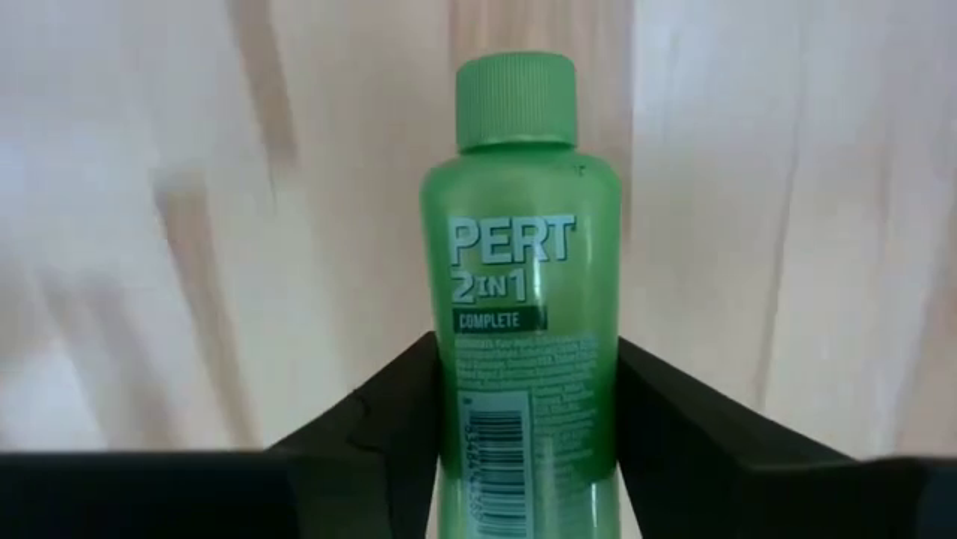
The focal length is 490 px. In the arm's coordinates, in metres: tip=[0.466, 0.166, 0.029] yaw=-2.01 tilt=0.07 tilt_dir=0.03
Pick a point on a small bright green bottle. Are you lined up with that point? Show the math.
Small bright green bottle: pixel (521, 285)
Going straight down, the gripper lands at: (526, 354)
Gap right in the picture ≈ -0.003 m
Gap up in the picture ≈ 0.024 m
Picture right, in the arm's axes = (cos(yaw), sin(yaw)) = (cos(-2.01), sin(-2.01)) = (-0.425, -0.905)
Picture up, in the arm's axes = (-sin(yaw), cos(yaw)) = (0.905, -0.425)
Move = gap right × picture right + gap up × picture up = -0.003 × (-0.425, -0.905) + 0.024 × (0.905, -0.425) = (0.023, -0.007) m
Goal = tip + move = (0.466, 0.166) + (0.023, -0.007) = (0.489, 0.159) m
Length of the move = √(0.023² + (-0.007)²) = 0.024 m
Lined up (within 0.02 m)? 0.024 ≥ 0.02, so no
